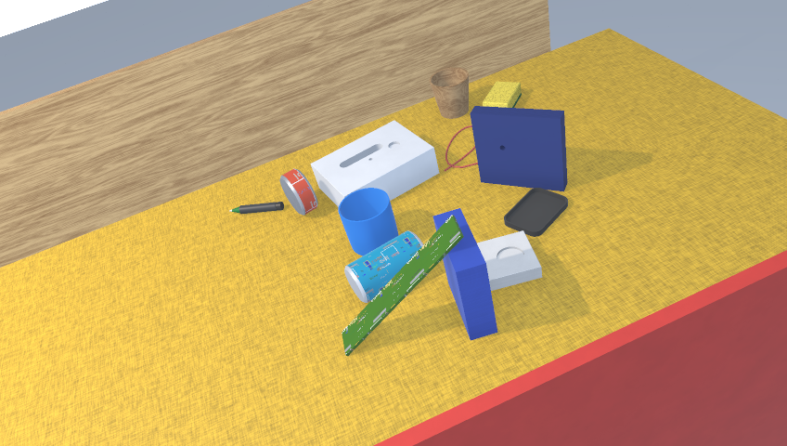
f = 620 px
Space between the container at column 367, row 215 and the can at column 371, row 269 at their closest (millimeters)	30
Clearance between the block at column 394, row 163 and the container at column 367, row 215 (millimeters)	28
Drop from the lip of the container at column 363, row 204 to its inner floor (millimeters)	77
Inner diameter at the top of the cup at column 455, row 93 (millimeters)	75
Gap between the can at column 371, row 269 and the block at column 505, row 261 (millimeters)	65
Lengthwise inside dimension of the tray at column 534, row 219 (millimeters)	96
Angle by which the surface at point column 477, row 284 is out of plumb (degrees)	0
